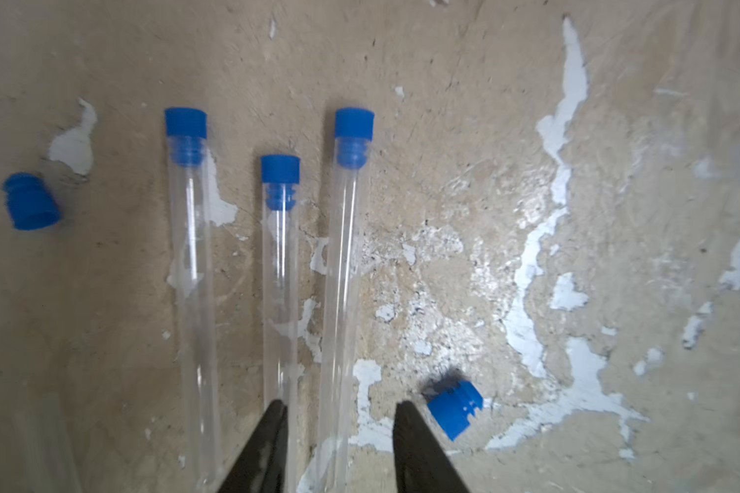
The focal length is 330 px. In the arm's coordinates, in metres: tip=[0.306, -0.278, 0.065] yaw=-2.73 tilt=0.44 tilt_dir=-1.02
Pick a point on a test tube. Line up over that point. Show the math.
Test tube: at (186, 121)
Where the gripper would land: (349, 348)
Error right in the picture ≈ -0.064 m
Error up in the picture ≈ 0.091 m
Picture right, in the arm's axes = (cos(yaw), sin(yaw)) = (cos(-2.73), sin(-2.73)) = (-0.916, -0.400)
Picture up, in the arm's axes = (-sin(yaw), cos(yaw)) = (0.400, -0.916)
Move = error right · picture right + error up · picture up = -0.064 · (-0.916, -0.400) + 0.091 · (0.400, -0.916) = (0.095, -0.058) m
Goal = tip + move = (0.306, -0.278) + (0.095, -0.058) = (0.401, -0.336) m
Distance to move = √(0.095² + (-0.058)²) = 0.111 m
Lined up before the move (within 0.02 m)? 0.111 ≥ 0.02, so no
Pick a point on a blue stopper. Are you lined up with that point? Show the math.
Blue stopper: at (31, 205)
Where the gripper would land: (349, 348)
Error right in the picture ≈ -0.133 m
Error up in the picture ≈ 0.060 m
Picture right, in the arm's axes = (cos(yaw), sin(yaw)) = (cos(-2.73), sin(-2.73)) = (-0.916, -0.400)
Picture up, in the arm's axes = (-sin(yaw), cos(yaw)) = (0.400, -0.916)
Move = error right · picture right + error up · picture up = -0.133 · (-0.916, -0.400) + 0.060 · (0.400, -0.916) = (0.146, -0.002) m
Goal = tip + move = (0.306, -0.278) + (0.146, -0.002) = (0.452, -0.280) m
Distance to move = √(0.146² + (-0.002)²) = 0.146 m
Lined up (within 0.02 m)? 0.146 ≥ 0.02, so no
